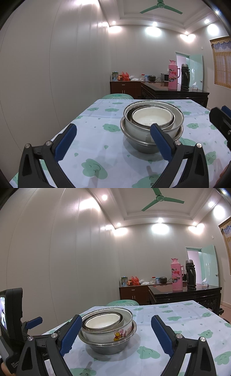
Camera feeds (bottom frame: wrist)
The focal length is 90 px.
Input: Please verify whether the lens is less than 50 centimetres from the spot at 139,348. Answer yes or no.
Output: yes
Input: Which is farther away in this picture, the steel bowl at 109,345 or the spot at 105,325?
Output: the spot at 105,325
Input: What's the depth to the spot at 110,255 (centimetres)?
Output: 228.7 centimetres
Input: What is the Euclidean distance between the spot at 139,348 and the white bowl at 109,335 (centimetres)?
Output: 11.0 centimetres
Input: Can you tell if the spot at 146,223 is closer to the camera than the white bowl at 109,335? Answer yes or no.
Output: no
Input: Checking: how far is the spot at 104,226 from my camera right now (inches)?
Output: 83.5 inches
